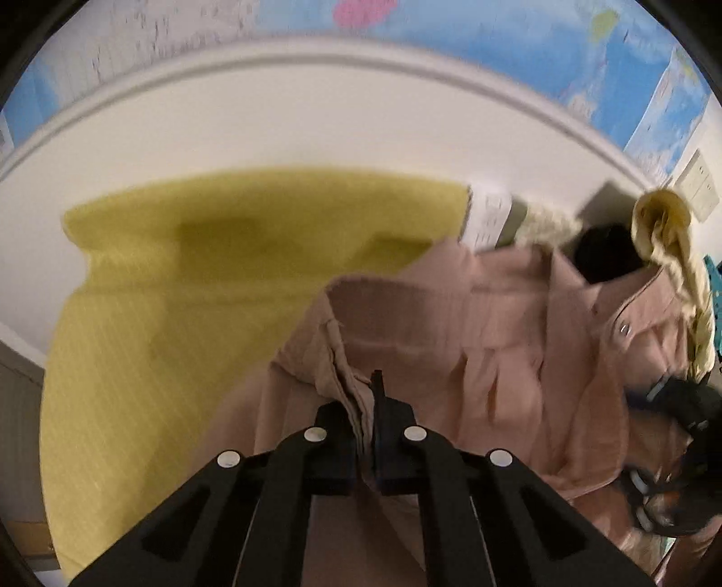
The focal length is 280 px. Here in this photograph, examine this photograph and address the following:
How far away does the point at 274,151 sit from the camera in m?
0.191

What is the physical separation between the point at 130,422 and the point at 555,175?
438mm

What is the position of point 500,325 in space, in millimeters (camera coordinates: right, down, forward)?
(107, 9, 188)

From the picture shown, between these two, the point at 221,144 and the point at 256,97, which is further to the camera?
the point at 221,144

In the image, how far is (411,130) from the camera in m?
0.183

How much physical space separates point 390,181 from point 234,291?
15.6 centimetres

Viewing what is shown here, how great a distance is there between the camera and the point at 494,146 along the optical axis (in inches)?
7.50

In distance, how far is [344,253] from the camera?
0.242 metres

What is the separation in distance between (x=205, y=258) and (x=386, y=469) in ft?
0.734

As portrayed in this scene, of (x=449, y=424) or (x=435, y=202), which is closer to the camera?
(x=449, y=424)

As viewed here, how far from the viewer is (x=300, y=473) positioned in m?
0.064

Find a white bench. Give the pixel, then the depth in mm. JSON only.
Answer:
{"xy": [315, 131], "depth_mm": 180}

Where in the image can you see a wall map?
[518, 40]

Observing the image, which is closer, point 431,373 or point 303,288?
point 431,373

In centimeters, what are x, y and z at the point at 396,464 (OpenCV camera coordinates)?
(1.1, 4.3, 7.2)

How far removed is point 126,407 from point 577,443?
333 mm

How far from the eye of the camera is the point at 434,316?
0.542ft

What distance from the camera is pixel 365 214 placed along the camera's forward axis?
232 mm

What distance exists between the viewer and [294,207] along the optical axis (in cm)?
21.7
